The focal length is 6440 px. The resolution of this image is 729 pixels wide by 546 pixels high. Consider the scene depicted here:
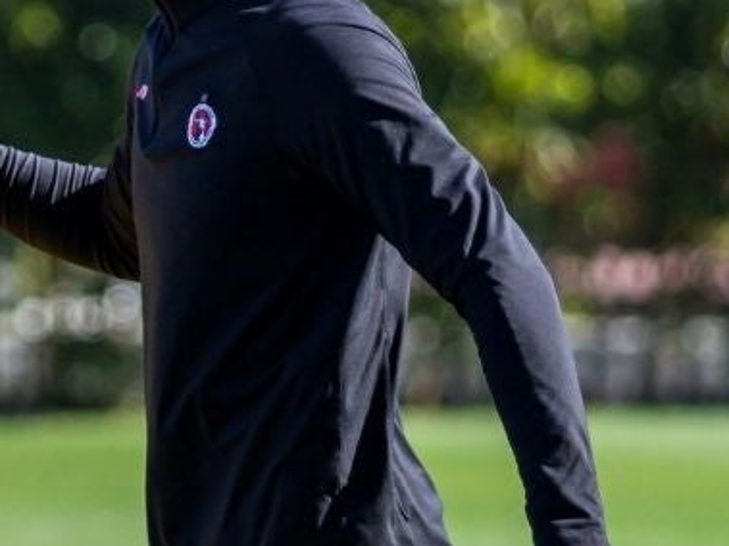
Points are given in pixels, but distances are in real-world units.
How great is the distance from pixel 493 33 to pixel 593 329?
653 centimetres

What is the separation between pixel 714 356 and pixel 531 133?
20.8ft

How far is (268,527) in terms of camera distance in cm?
722

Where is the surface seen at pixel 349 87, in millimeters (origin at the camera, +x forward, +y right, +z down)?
(7019, -17, -202)

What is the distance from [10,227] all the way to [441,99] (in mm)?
41855

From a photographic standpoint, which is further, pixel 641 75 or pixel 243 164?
pixel 641 75

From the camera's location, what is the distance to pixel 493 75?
5058 centimetres

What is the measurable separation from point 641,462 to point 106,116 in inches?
431

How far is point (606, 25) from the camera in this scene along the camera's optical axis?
54728 millimetres

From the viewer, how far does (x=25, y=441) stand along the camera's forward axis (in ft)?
138

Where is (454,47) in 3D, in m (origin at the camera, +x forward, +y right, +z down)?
(50.36, 0.71, -1.77)

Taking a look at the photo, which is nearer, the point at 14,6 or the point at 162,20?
the point at 162,20

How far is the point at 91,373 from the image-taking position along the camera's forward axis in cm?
5023

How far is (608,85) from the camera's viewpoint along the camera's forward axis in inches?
2176

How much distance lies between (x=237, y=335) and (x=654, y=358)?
166 ft

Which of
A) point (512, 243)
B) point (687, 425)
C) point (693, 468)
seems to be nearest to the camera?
point (512, 243)

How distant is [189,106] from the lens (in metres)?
7.38

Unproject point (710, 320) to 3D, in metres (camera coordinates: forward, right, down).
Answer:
(57.44, 3.08, 0.42)

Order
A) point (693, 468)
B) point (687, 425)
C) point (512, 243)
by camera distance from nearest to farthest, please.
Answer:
point (512, 243) → point (693, 468) → point (687, 425)

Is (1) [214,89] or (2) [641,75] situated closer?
(1) [214,89]

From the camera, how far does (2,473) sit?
3648 centimetres

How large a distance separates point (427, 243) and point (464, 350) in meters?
45.9

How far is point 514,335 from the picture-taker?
6773mm
